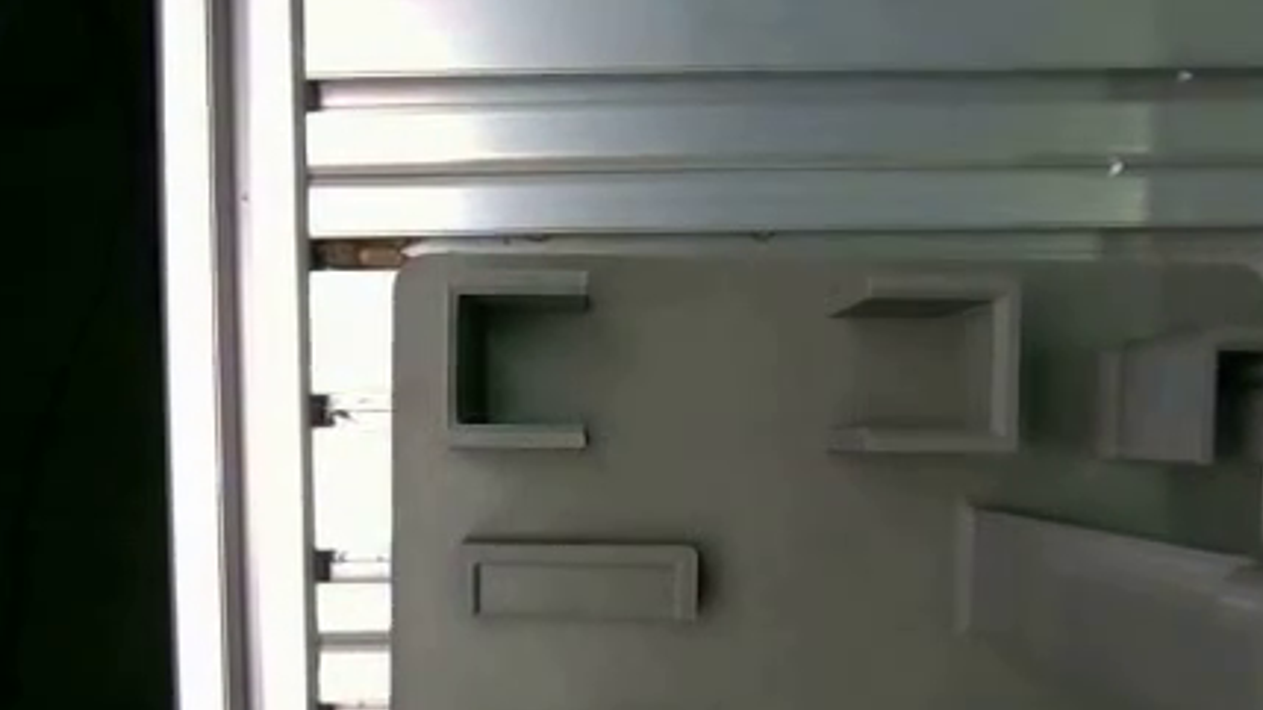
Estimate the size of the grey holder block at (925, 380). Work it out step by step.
Physical size ≈ 3.8 cm
Endpoints: (925, 275), (925, 452)
Apparent size = 452 - 275 = 177 px
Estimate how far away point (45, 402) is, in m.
1.14
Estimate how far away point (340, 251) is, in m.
0.30
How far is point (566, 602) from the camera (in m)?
0.28
